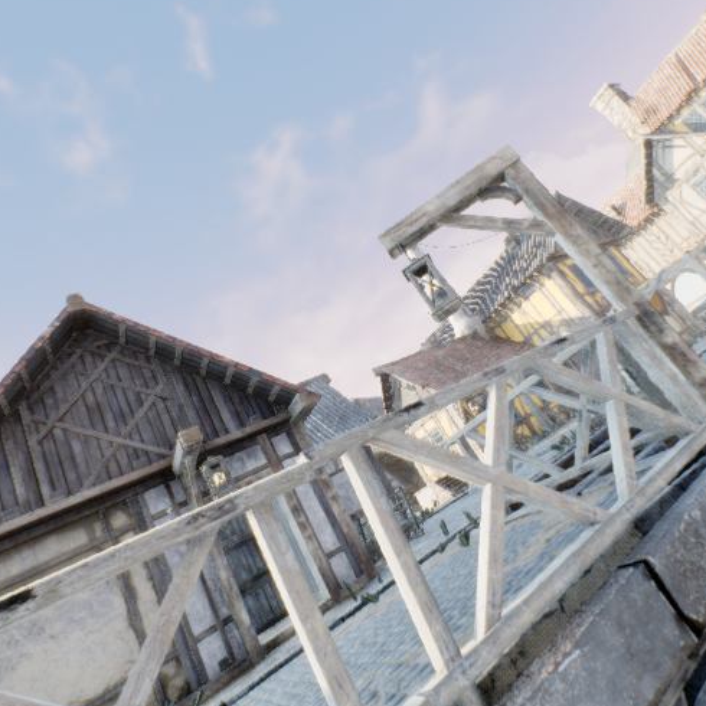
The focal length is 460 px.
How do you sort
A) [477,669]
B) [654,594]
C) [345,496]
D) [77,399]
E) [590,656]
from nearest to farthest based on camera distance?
1. [477,669]
2. [590,656]
3. [654,594]
4. [77,399]
5. [345,496]

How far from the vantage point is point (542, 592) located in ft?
6.81

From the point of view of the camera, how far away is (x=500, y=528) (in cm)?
219

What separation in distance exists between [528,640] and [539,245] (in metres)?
20.4

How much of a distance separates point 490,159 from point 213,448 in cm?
603

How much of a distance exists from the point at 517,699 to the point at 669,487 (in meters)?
1.76

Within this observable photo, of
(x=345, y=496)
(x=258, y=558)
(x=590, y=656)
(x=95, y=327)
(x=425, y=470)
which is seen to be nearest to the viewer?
(x=590, y=656)

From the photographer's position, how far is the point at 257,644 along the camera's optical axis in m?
6.58

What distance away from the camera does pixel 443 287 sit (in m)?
4.29

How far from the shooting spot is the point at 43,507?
6473 millimetres

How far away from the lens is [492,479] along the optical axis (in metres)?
2.30

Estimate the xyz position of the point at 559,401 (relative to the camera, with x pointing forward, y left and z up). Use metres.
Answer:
(4.69, -2.10, -0.48)

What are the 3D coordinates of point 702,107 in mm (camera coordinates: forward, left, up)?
(22090, -17480, 12308)

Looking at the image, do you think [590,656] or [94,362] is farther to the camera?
[94,362]

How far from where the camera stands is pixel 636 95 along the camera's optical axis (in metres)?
25.7

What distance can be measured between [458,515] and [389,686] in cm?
720

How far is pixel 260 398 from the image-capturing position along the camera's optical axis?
8.42m

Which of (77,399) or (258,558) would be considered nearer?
(77,399)

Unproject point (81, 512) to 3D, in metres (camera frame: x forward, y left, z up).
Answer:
(6.83, 3.89, -2.26)

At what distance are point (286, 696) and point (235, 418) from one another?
4.71 m

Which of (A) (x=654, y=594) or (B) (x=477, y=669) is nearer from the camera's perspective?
(B) (x=477, y=669)

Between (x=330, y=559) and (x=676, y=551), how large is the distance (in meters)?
6.21

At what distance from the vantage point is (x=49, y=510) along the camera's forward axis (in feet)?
21.3
